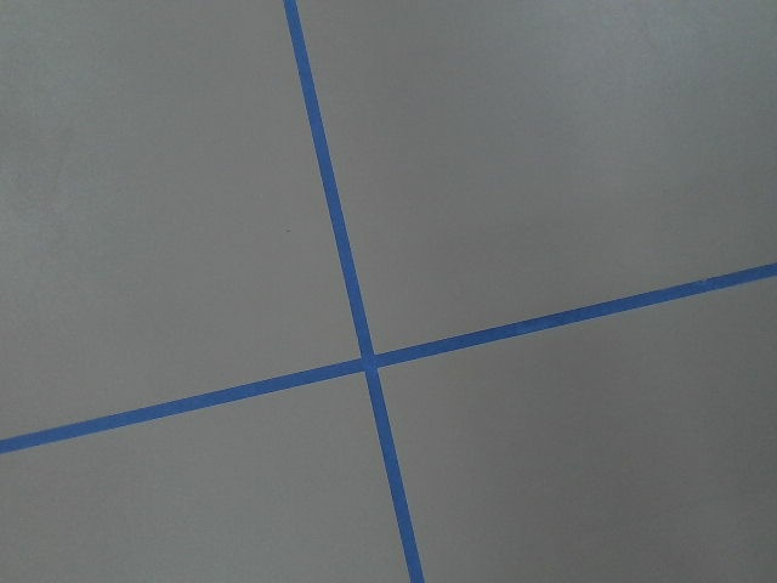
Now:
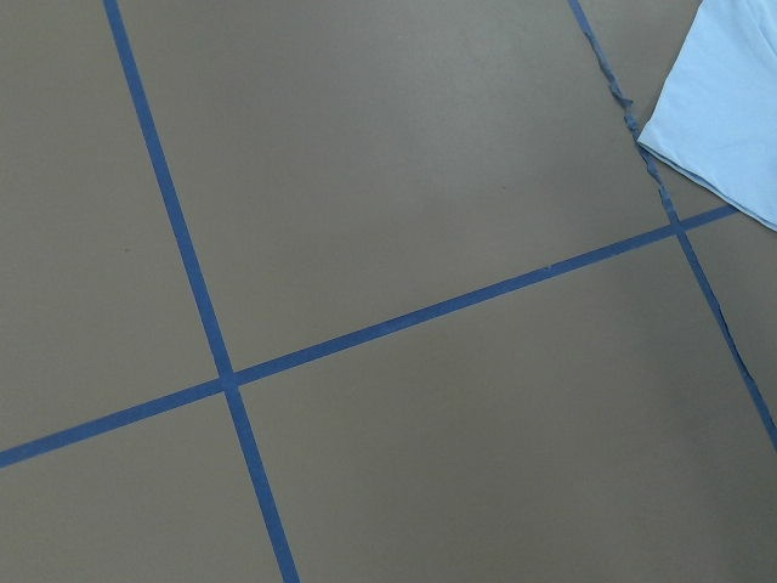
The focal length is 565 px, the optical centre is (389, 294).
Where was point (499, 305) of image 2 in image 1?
[643, 316]
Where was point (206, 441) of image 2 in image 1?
[345, 414]
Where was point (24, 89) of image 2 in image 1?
[205, 67]
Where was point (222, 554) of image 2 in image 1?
[352, 517]
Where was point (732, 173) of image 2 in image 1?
out of view
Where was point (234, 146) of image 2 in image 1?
[392, 132]
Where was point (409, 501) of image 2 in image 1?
[527, 497]
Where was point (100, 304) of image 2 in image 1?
[261, 278]
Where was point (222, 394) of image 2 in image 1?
[362, 374]
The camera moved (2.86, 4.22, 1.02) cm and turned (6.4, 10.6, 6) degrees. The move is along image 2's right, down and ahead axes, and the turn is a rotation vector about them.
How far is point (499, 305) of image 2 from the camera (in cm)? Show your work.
In image 1: (643, 316)
Lens distortion: small
With the camera's turn undone = (643, 316) rotated by (-6.4, -10.6, -6) degrees = (531, 356)
Shift in y = 356 - 305 = 51 px
Pixels from centre = 356 - 294 = 62 px
Depth = (focal length * move down - pixels from centre * move ahead) / shift = (565 * 4.22 - 62 * 1.02) / 51 = (2384.3 - 63.24) / 51 = 2321.06 / 51 = 45.5 cm
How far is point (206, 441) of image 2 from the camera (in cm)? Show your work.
In image 1: (345, 414)
Lens distortion: small
With the camera's turn undone = (345, 414) rotated by (-6.4, -10.6, -6) degrees = (251, 497)
Shift in y = 497 - 441 = 56 px
Pixels from centre = 497 - 294 = 203 px
Depth = (focal length * move down - pixels from centre * move ahead) / shift = (565 * 4.22 - 203 * 1.02) / 56 = (2384.3 - 207.06) / 56 = 2177.24 / 56 = 38.9 cm
